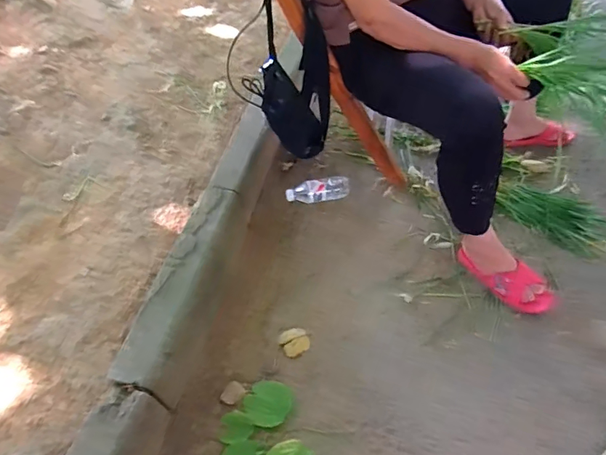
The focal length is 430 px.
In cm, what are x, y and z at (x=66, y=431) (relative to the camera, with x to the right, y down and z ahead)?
(-40.7, 35.4, 75.0)

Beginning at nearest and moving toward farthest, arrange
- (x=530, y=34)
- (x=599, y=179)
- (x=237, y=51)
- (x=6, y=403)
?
(x=6, y=403) → (x=530, y=34) → (x=599, y=179) → (x=237, y=51)

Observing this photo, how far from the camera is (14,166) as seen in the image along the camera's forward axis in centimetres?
117.8

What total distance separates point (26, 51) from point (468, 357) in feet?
5.625

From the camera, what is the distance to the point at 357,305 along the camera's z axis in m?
0.998

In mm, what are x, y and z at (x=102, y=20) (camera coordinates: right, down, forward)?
(-715, -735, 1628)

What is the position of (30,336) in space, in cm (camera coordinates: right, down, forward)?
(-54.1, 22.0, 87.8)

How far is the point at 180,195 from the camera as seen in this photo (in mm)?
1106

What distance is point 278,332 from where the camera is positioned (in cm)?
96.9

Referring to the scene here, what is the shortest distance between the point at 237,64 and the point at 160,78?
0.263m

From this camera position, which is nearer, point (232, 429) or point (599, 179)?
point (232, 429)

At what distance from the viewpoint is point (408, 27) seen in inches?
34.41

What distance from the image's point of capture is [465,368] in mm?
881

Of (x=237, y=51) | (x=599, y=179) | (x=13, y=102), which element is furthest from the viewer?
(x=237, y=51)

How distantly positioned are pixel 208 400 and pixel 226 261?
1.056 ft

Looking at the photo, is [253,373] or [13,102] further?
[13,102]

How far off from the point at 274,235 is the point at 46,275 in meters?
0.527

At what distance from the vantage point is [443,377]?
0.876 metres

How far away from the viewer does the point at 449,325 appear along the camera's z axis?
95.6 cm

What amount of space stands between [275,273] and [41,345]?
506 millimetres

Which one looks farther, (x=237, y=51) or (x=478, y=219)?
(x=237, y=51)

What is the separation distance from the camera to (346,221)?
1.157m

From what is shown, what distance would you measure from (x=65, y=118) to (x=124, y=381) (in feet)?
2.919
